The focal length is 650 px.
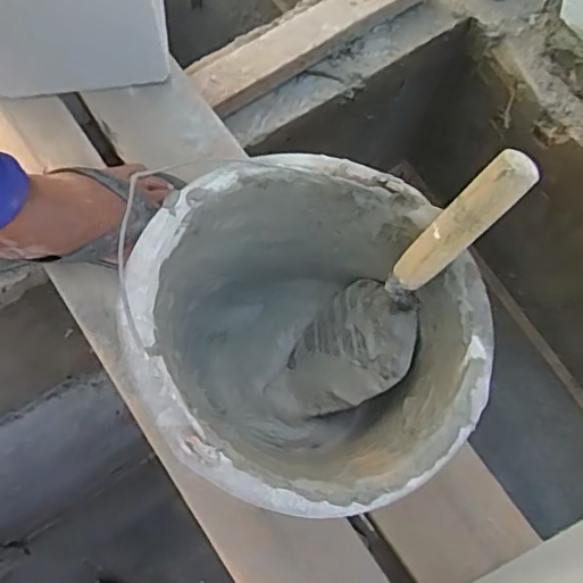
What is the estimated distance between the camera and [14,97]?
0.677 meters

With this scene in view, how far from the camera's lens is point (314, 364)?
56.2 cm

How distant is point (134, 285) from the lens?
1.441 feet

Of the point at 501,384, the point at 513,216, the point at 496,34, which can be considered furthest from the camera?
the point at 501,384

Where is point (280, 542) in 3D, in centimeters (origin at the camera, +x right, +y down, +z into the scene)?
(-1.0, 21.3, 54.5)

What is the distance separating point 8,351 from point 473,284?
0.603 m

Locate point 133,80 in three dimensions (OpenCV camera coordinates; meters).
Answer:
(-0.164, -0.219, 0.678)

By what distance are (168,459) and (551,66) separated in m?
0.677

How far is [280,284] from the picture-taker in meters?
0.602

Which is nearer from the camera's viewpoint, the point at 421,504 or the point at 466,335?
the point at 466,335

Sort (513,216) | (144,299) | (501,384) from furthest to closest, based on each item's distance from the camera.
(501,384) > (513,216) > (144,299)

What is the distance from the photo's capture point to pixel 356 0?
824 millimetres

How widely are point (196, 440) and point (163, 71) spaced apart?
43.3 centimetres

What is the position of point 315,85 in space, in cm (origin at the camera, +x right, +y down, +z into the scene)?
(2.9, -25.7, 82.7)

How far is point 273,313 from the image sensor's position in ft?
1.988

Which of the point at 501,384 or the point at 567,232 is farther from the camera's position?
the point at 501,384

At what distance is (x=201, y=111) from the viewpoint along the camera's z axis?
68.6 cm

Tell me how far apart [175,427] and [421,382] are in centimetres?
19.9

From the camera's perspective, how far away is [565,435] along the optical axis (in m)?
1.268

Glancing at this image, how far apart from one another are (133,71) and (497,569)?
1.898 feet

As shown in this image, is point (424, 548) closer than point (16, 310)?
Yes

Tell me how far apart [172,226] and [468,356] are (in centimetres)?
22.7

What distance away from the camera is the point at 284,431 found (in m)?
0.550
